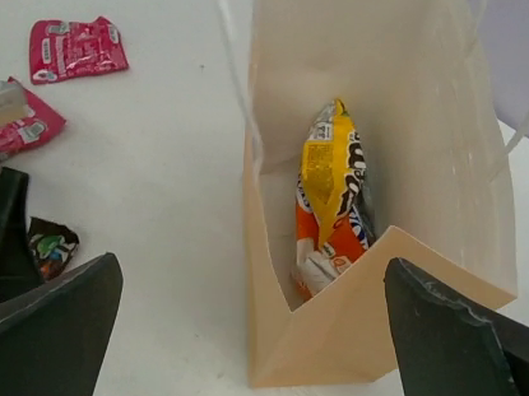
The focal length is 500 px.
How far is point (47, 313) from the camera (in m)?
0.10
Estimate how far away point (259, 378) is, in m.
0.41
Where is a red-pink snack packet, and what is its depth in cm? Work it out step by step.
Position in the image: (66, 50)
Edge pixels: (29, 53), (122, 43)
Apparent size = √((122 - 29)² + (53 - 43)²) = 94 px
Real size ≈ 10.2 cm
Distance from the camera = focal length · real size / apparent size = 500 · 10.2 / 94 = 54.3 cm
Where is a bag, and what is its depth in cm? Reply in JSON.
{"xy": [362, 24], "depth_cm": 32.8}
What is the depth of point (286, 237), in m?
0.47
